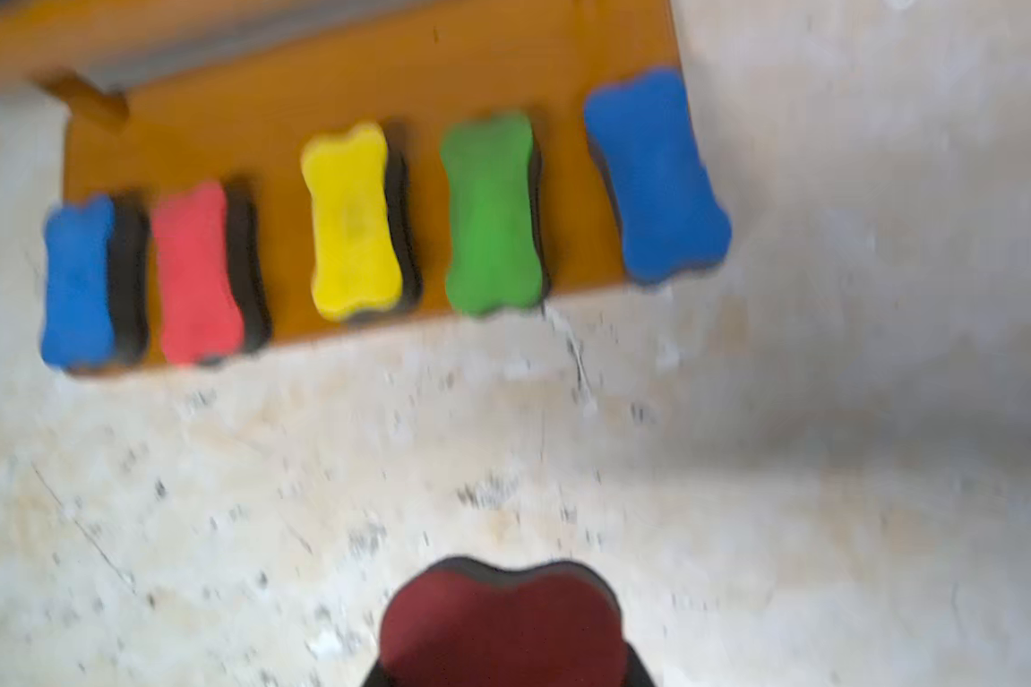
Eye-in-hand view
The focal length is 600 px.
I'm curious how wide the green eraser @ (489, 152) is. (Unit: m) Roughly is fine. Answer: I'd say 0.03 m.
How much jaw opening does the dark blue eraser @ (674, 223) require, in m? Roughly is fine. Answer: Probably around 0.03 m.
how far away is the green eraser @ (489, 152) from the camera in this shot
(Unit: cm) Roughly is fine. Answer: The depth is 23 cm.
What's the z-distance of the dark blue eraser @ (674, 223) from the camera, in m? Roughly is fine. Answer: 0.21 m from the camera.
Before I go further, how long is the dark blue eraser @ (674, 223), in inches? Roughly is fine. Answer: My estimate is 3 in.
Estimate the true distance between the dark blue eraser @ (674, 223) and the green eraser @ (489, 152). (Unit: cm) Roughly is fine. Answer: About 7 cm apart.
